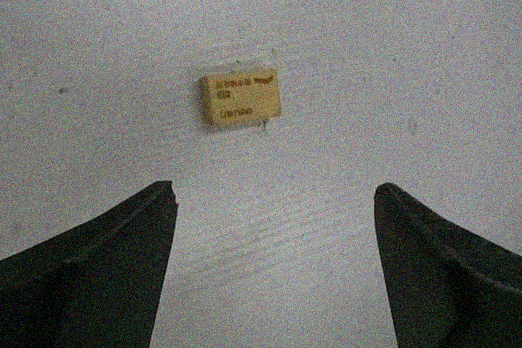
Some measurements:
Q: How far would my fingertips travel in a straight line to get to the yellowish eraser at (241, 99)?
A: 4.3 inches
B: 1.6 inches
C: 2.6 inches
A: C
